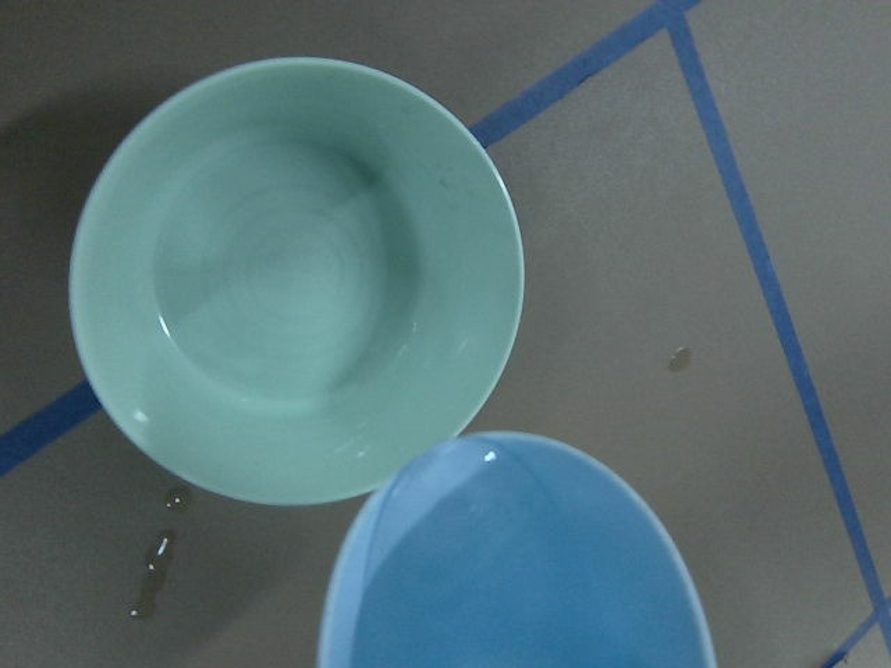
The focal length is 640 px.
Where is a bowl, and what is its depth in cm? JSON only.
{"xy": [298, 253], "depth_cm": 20.8}
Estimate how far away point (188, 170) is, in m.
0.18
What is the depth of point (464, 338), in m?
0.21
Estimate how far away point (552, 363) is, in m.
0.26
